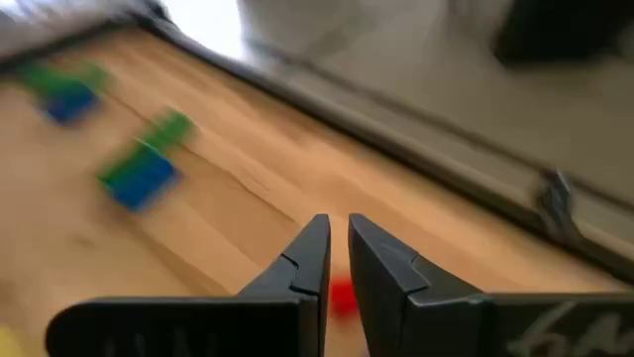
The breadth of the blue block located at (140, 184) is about 1.2 inches.
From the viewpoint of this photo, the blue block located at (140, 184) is 12.7 inches away.
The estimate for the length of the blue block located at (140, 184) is 2.4 inches.
